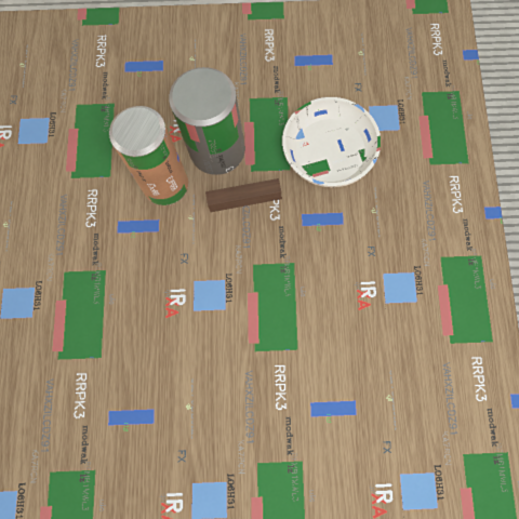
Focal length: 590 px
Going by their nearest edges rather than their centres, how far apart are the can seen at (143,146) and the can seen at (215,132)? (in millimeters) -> Roughly 14 millimeters.
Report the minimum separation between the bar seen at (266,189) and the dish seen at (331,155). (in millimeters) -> Roughly 19 millimeters.
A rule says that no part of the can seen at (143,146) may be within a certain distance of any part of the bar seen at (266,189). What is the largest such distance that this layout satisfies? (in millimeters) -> Roughly 26 millimeters.
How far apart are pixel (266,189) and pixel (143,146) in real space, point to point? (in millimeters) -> Roughly 157 millimeters.
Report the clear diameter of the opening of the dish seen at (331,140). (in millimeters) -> Roughly 104 millimeters.
